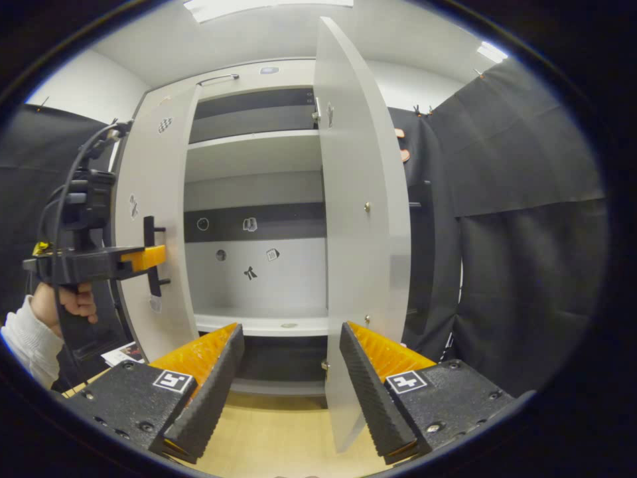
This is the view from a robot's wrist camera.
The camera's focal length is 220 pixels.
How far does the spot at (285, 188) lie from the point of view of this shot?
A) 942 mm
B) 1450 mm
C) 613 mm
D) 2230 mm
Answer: C)
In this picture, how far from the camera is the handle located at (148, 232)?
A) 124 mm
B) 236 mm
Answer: B)
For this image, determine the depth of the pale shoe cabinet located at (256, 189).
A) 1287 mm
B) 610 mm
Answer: B)
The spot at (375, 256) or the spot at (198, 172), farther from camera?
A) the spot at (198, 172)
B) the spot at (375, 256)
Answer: A)
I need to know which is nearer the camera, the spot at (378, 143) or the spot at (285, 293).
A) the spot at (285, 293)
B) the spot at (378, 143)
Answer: B)
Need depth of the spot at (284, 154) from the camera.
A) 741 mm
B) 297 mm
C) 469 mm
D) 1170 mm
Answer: C)
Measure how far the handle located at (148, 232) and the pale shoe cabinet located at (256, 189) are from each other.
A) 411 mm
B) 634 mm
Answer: A)
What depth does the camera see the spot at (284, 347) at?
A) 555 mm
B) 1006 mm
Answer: A)
